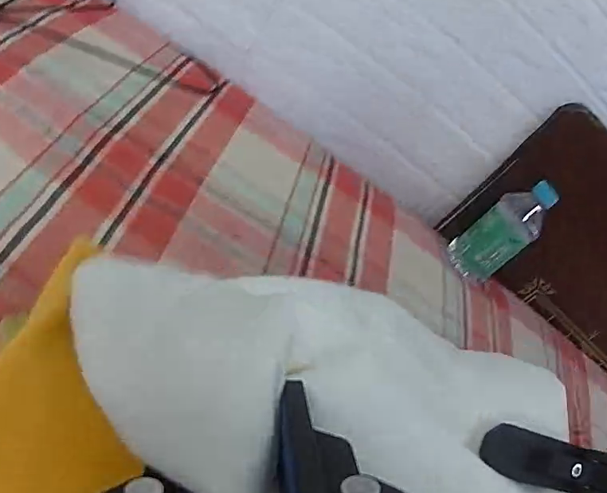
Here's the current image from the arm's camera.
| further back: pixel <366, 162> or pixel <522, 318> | pixel <522, 318> |
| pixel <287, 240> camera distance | 446 mm |
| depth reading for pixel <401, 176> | 526 mm |
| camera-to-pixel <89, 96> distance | 412 mm |
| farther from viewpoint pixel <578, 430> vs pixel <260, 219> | pixel <578, 430> |
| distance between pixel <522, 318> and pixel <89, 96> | 590 mm |
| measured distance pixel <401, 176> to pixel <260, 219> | 176 mm |
